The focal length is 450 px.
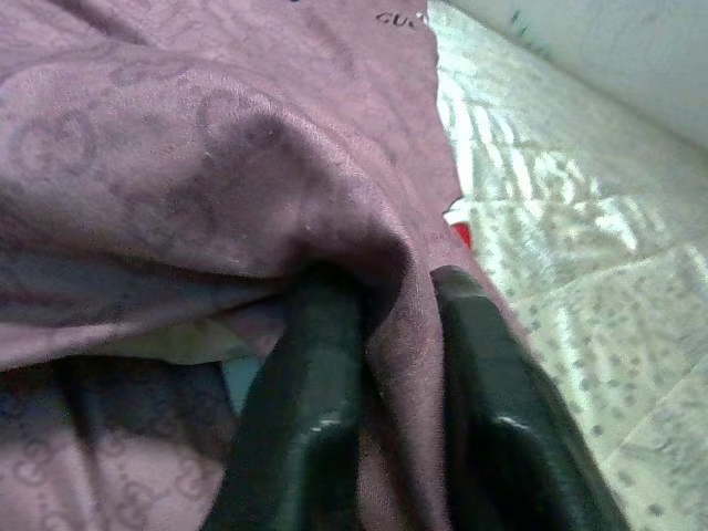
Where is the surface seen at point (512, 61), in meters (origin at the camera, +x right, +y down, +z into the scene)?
(0.343, -0.433, 0.969)

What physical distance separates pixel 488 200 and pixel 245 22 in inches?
9.77

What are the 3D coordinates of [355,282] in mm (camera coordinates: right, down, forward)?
(0, 4, 79)

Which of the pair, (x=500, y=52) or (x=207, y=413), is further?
(x=500, y=52)

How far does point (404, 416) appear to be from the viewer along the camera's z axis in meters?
0.066

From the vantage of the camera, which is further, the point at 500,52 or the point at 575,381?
the point at 500,52

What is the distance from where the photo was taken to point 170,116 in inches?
2.94

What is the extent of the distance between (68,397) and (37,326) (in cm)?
2.6

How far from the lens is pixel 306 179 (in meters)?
0.073

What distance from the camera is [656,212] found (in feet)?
1.967

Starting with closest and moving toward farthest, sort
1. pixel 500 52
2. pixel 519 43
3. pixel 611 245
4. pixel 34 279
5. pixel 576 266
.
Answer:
pixel 34 279, pixel 576 266, pixel 611 245, pixel 500 52, pixel 519 43

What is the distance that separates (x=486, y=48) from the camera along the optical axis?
945 mm

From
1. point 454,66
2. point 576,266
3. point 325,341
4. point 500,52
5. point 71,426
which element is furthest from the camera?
point 500,52

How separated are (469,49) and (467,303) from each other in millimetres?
899

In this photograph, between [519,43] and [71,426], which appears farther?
[519,43]

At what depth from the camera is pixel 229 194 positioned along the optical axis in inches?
3.01

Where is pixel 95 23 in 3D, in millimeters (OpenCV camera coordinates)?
(-150, -139, 264)

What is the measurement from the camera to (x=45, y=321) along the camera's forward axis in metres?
0.099

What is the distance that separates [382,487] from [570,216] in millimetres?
440

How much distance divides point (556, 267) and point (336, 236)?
32.3 cm

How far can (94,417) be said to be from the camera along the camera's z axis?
11.7 centimetres

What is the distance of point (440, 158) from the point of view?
31.5 cm

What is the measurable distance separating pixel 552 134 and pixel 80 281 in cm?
69.1
